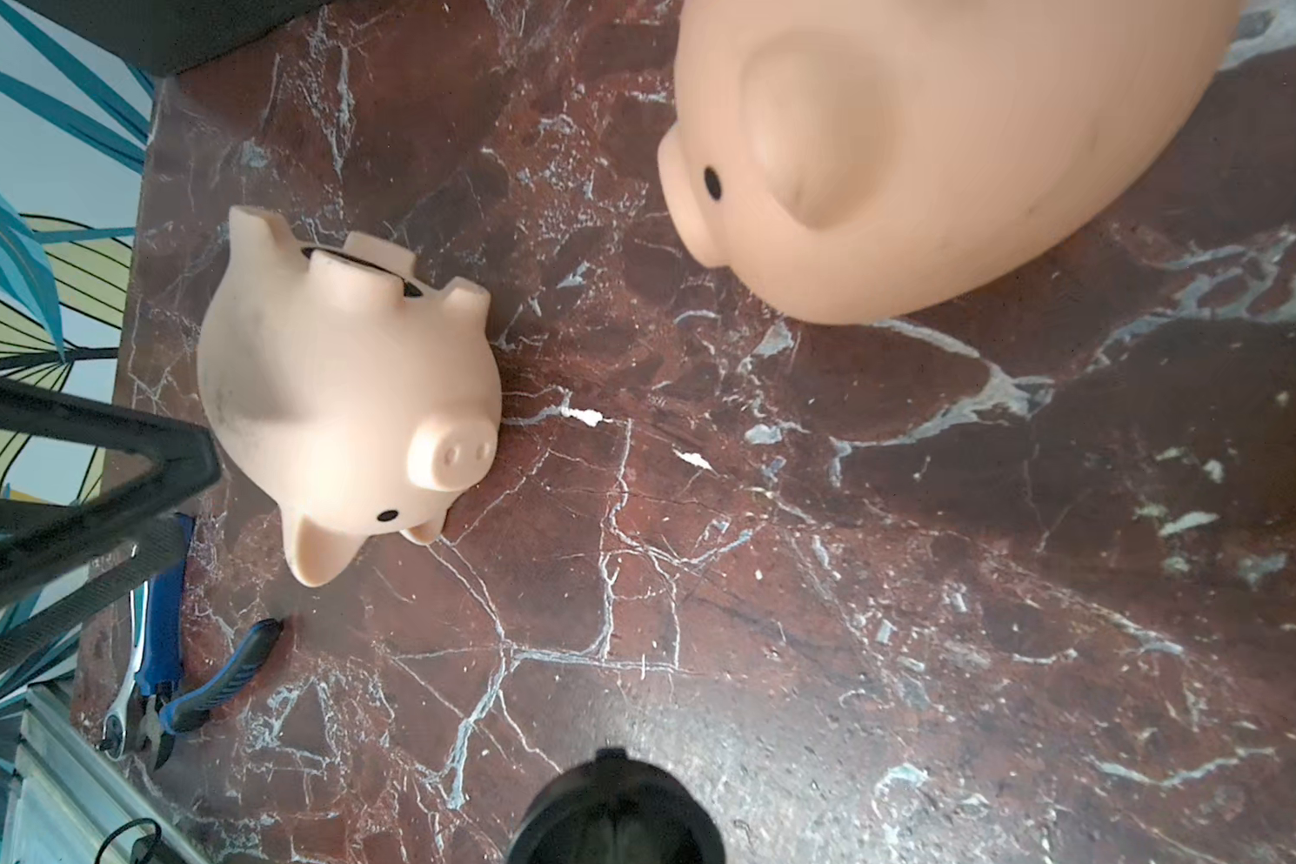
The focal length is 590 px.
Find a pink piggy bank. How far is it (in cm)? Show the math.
Location: (344, 360)
Opposite edges: (198, 378), (496, 447)
Span in the image = sqrt((496 - 198)**2 + (447 - 378)**2) = 306 px
True span ~ 10.9 cm
Depth = focal length * true span / span in the image = 590 * 10.9 / 306 = 21.0 cm
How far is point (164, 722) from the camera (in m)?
0.361
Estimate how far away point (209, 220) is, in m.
0.389
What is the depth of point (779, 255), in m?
0.139
